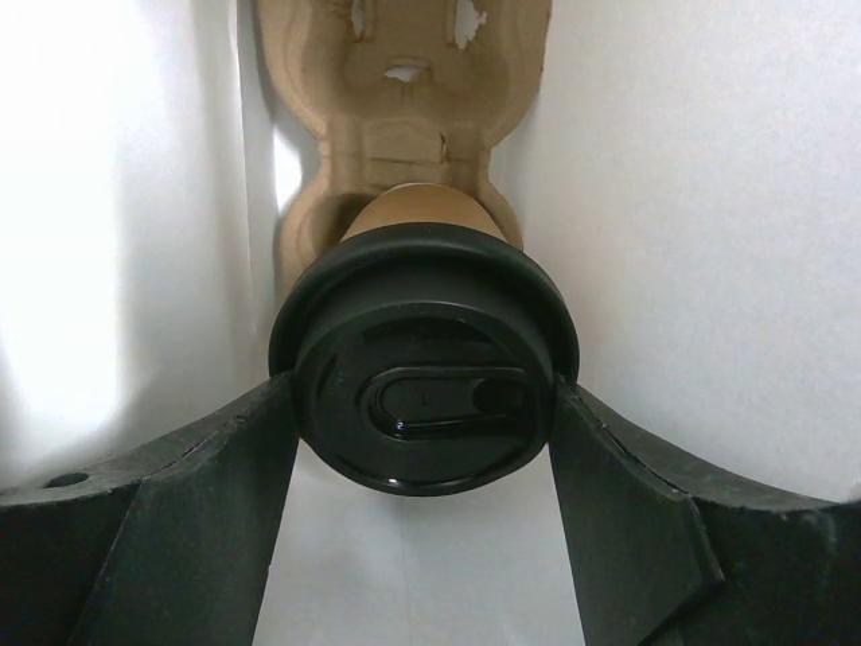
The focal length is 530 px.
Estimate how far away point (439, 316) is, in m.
0.123
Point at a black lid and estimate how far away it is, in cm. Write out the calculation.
Position in the image: (417, 337)
Edges: (301, 420), (557, 292)
Apparent size = √((557 − 301)² + (420 − 292)²) = 286 px
True size ≈ 7.6 cm
Distance = focal length × true size ÷ apparent size = 530 × 7.6 ÷ 286 = 14.1 cm
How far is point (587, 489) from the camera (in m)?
0.106
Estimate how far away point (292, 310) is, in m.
0.136
